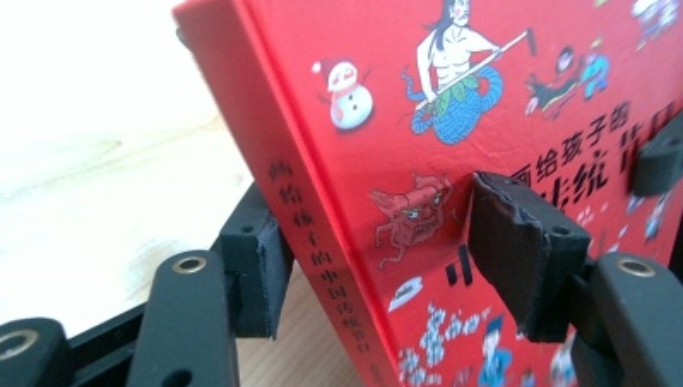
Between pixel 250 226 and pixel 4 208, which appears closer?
pixel 250 226

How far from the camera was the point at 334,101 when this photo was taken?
71 millimetres

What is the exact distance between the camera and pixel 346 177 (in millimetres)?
77

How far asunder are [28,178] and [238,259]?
223 mm

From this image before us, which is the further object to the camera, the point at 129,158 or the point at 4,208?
the point at 129,158

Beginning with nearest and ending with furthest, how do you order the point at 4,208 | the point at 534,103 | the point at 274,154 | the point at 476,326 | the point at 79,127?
the point at 274,154, the point at 534,103, the point at 476,326, the point at 4,208, the point at 79,127

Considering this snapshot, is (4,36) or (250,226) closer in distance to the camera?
(250,226)

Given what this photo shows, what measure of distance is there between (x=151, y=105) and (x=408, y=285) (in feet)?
0.95

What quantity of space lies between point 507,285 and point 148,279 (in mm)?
213

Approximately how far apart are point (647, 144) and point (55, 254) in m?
0.29

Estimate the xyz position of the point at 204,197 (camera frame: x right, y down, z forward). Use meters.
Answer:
(-0.104, 0.003, 0.284)

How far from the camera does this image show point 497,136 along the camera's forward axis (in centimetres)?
9.3

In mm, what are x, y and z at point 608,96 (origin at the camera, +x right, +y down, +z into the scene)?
(92, -33, 126)

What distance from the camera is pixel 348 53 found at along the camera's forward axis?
0.229 feet

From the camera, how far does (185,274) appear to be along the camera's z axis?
0.225 ft

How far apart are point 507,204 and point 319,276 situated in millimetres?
46

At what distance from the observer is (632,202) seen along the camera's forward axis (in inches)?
6.33

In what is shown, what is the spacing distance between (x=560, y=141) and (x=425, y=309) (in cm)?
6.5

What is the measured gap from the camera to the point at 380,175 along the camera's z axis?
0.266 feet

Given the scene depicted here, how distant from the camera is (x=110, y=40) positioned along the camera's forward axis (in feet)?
1.07

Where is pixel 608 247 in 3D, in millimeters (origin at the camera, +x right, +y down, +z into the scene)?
(120, 24, 164)

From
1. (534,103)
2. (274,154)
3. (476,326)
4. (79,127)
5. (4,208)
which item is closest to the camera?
(274,154)

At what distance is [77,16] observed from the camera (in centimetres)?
32.4
